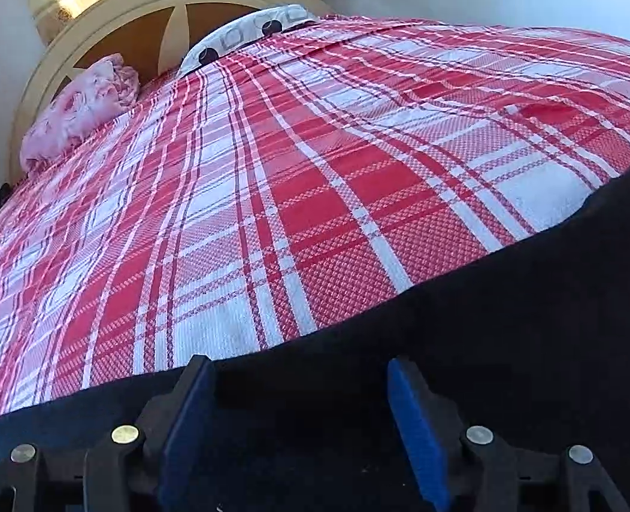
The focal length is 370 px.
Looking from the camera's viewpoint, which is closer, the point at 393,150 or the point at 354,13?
the point at 393,150

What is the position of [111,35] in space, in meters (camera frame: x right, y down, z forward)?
(-0.946, -1.055, 1.318)

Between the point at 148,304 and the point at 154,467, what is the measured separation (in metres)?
0.140

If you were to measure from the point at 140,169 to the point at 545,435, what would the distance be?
55.4 centimetres

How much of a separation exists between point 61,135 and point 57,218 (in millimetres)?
855

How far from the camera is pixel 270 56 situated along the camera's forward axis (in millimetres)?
841

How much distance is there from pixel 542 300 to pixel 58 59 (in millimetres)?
2014

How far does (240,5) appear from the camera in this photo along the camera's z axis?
1.431m

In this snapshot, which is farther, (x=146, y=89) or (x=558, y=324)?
(x=146, y=89)

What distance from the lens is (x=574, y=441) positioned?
0.256ft

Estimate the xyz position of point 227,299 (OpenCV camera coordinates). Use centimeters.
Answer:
(-4.0, 2.0, 16.7)

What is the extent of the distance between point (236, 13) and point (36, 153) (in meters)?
1.094

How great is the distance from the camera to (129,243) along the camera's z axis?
0.283 metres

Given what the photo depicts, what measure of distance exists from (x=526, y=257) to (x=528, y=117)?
0.132 meters

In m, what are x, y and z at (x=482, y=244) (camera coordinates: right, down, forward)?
(0.070, -0.005, 0.142)

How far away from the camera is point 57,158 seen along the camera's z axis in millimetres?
1075

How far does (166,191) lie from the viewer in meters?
0.372

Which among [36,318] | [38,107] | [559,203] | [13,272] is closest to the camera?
[559,203]

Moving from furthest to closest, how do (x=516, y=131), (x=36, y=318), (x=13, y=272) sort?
1. (x=13, y=272)
2. (x=36, y=318)
3. (x=516, y=131)

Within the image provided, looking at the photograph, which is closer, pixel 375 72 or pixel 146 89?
pixel 375 72

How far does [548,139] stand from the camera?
17.1 centimetres

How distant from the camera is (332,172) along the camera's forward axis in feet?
0.731

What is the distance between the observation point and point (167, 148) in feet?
1.683
